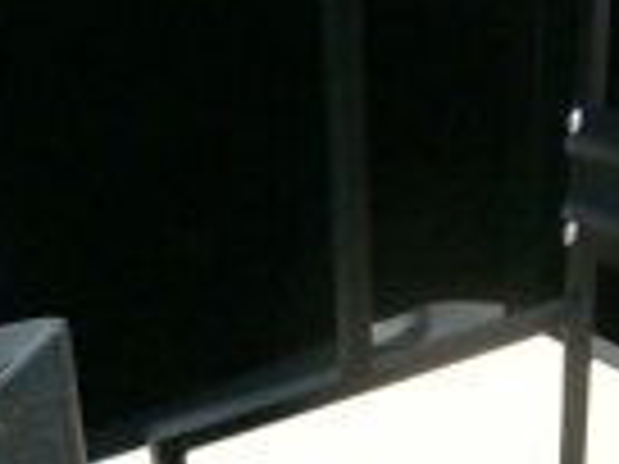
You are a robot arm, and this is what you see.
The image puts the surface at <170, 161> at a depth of five feet.
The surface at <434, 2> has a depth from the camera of five feet.
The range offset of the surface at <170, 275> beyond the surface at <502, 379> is three feet.
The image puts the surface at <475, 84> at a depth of six feet.
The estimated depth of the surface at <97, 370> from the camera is five feet.
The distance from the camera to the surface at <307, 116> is five feet.
